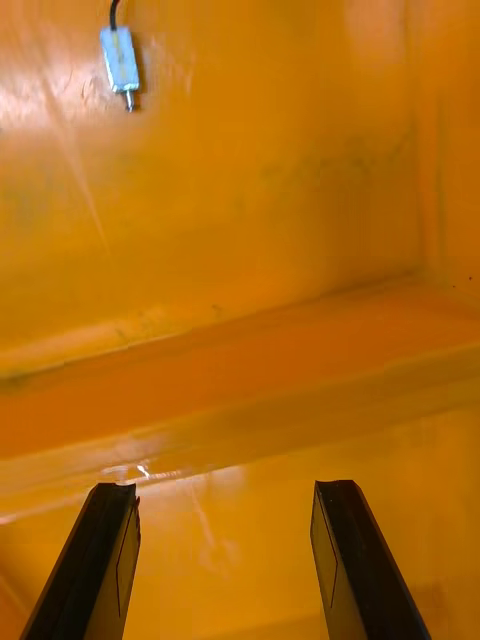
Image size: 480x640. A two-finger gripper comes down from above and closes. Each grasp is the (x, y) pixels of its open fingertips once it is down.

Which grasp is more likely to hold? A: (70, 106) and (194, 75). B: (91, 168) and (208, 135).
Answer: A

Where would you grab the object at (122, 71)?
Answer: [[82, 68], [165, 59]]

